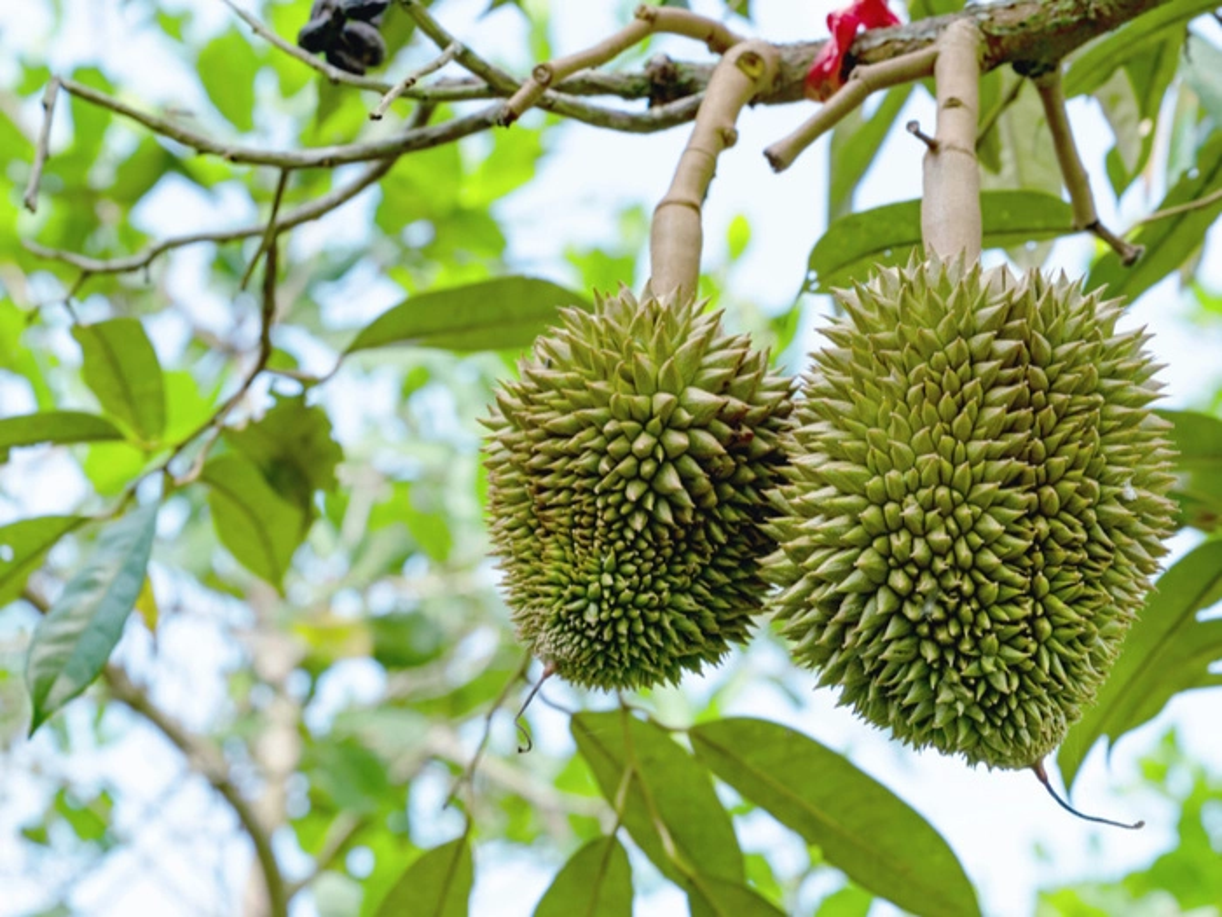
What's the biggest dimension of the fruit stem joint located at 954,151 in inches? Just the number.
3.6
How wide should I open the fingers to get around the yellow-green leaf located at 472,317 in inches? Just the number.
1.3
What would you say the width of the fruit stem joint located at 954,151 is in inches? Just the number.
0.7
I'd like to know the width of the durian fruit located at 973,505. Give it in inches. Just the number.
6.8
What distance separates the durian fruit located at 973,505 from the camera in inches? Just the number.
28.4
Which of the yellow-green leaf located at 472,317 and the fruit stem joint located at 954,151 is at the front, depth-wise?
fruit stem joint
